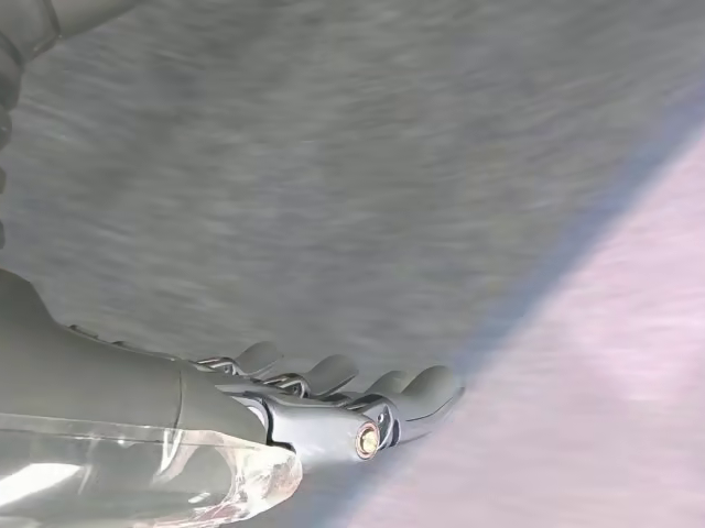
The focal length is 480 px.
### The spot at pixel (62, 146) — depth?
0.753 meters

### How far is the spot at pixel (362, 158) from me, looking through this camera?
0.886 meters

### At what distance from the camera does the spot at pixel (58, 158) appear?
0.754 meters

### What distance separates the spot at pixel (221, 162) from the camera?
0.837 meters

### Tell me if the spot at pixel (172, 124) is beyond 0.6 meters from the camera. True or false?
True

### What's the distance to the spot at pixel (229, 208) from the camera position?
0.851 meters

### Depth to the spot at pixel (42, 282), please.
0.781 meters

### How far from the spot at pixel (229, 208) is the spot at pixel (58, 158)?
0.291 meters

